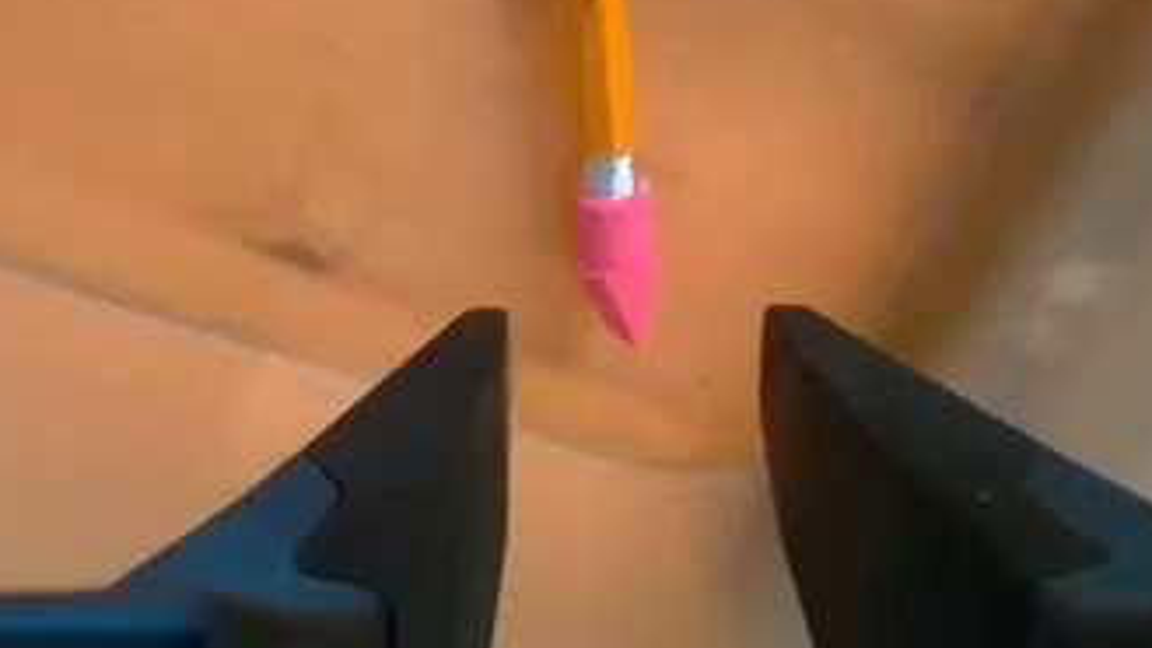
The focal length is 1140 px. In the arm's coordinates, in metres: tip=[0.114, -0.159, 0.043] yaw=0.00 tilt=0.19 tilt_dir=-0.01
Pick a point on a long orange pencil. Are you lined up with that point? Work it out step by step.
Long orange pencil: pixel (618, 260)
Where the gripper would land: (541, 145)
Offset right in the image ≈ 0.011 m
Offset up in the image ≈ -0.017 m
Image right, in the arm's axes = (cos(yaw), sin(yaw)) = (cos(0.00), sin(0.00)) = (1.000, 0.000)
Image up, in the arm's axes = (-sin(yaw), cos(yaw)) = (0.000, 1.000)
Move = offset right * image right + offset up * image up = 0.011 * (1.000, 0.000) + (-0.017) * (0.000, 1.000) = (0.011, -0.017) m
New position = tip + move = (0.114, -0.159) + (0.011, -0.017) = (0.125, -0.176) m
Distance to move = sqrt(0.011^2 + (-0.017)^2) = 0.02025 m
Lined up (within 0.02 m)? 0.02025 >= 0.02, so no
